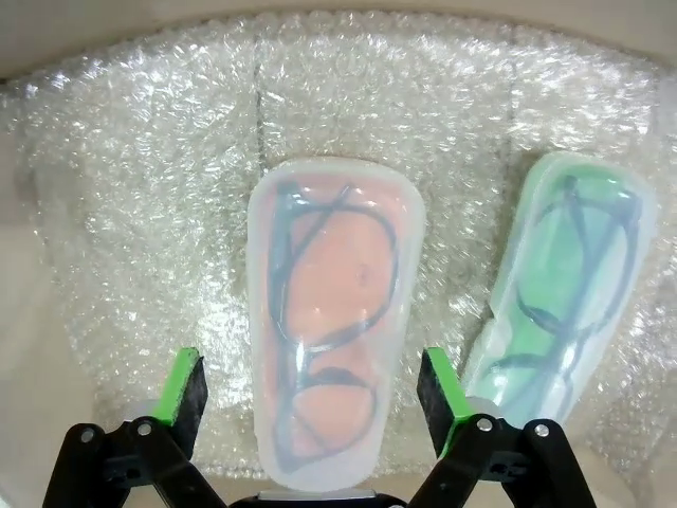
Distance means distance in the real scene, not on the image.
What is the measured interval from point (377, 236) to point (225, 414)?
0.129 metres

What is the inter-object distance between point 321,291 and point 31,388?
158 millimetres

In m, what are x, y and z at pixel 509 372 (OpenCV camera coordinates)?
(0.076, 0.049, 0.154)

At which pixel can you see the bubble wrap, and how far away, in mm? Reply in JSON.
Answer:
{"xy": [138, 191], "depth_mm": 146}

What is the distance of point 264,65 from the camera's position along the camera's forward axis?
126 millimetres

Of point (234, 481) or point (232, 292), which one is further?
point (234, 481)

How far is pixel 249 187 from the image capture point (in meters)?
0.146

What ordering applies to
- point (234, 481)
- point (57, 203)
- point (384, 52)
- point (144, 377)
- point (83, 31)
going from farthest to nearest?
point (234, 481), point (144, 377), point (57, 203), point (384, 52), point (83, 31)

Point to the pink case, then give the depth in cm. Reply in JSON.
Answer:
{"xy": [333, 348], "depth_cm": 17.4}

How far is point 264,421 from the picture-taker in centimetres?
19.4

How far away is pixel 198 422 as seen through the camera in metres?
0.115

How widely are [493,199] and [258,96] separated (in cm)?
10.0

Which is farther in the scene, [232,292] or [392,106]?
[232,292]

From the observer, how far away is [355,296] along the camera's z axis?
0.164 m

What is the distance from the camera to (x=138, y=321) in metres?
0.172

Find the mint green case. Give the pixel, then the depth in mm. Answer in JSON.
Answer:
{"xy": [571, 287], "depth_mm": 136}

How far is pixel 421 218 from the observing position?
0.490 feet

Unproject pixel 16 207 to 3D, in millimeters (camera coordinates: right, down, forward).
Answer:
(-155, -26, 136)

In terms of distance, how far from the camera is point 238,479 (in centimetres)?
21.2

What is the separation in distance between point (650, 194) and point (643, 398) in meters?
0.134
